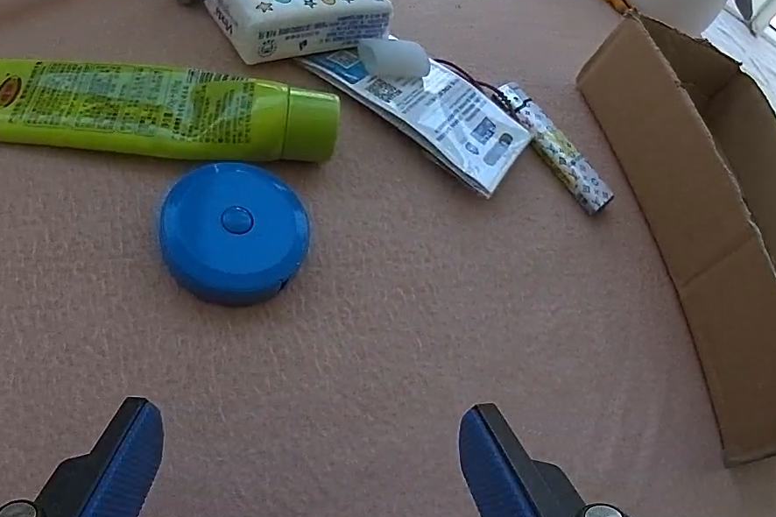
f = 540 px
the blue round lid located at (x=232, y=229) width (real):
49 mm.
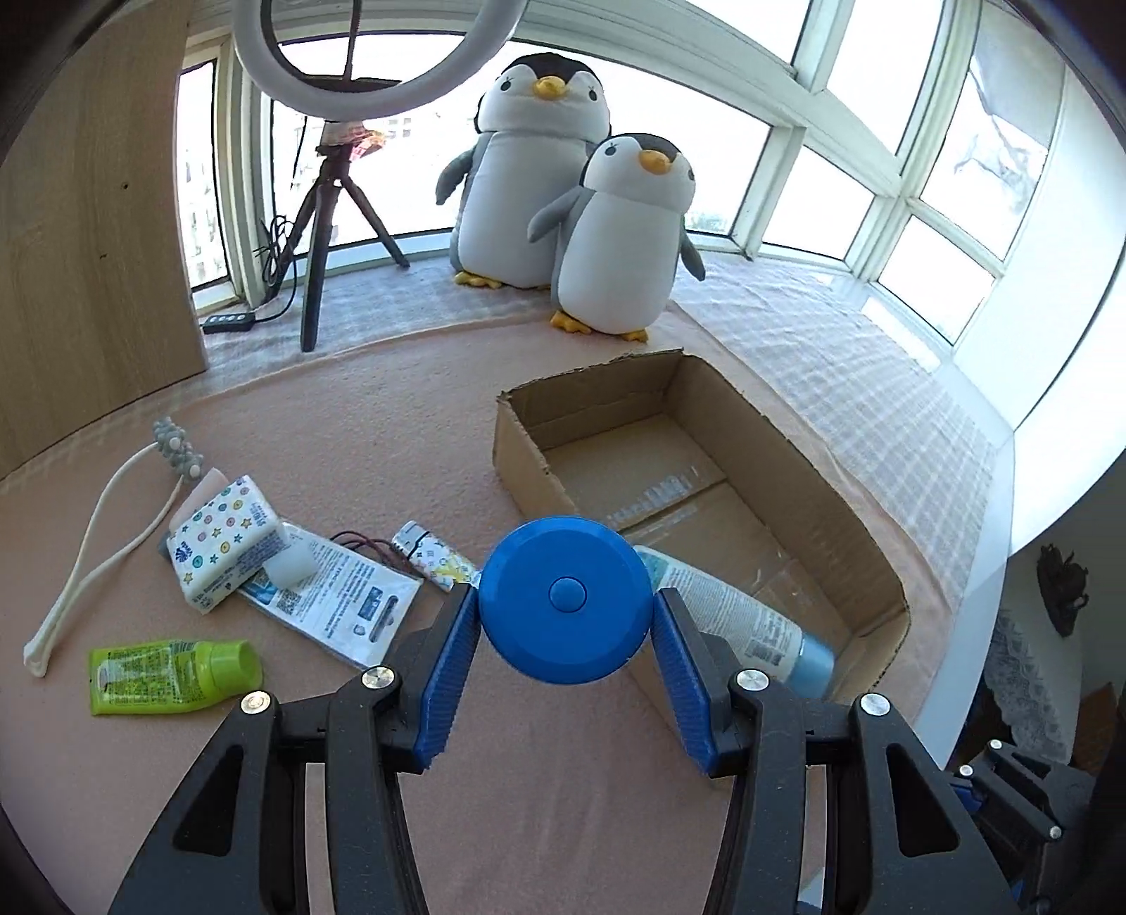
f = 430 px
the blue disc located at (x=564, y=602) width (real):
48 mm.
